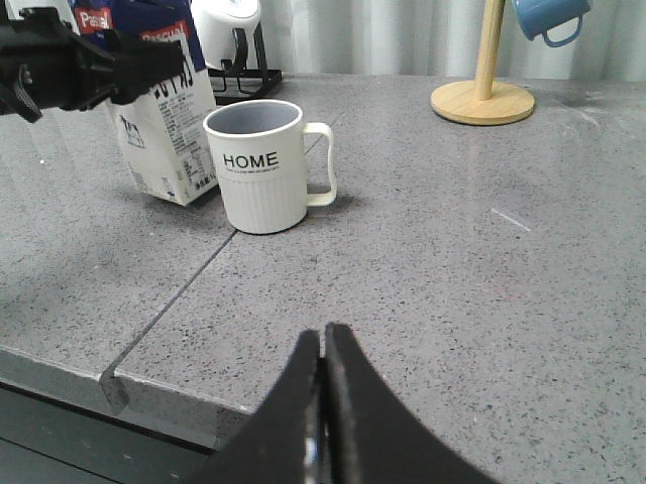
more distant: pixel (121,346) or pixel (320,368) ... pixel (121,346)
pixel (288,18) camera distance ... 31.4 inches
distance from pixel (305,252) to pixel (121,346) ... 6.0 inches
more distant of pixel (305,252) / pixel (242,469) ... pixel (305,252)
